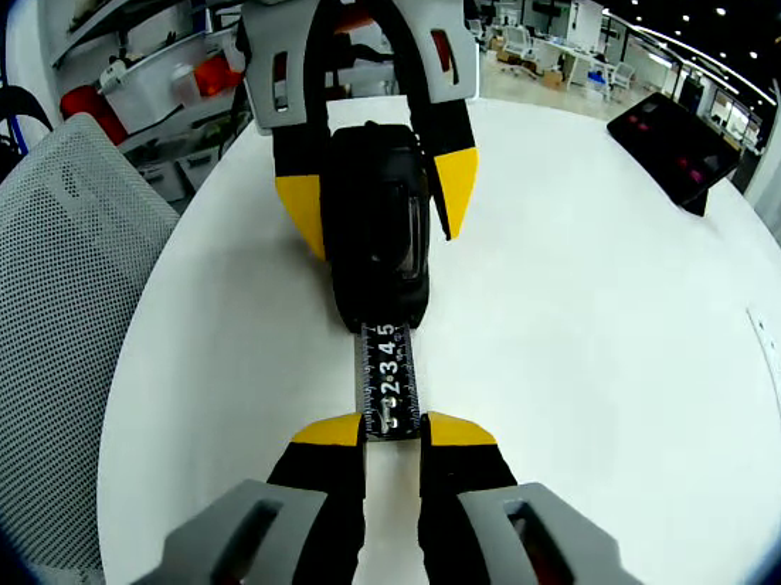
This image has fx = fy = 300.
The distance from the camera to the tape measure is 128 mm.
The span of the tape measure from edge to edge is 23 mm.
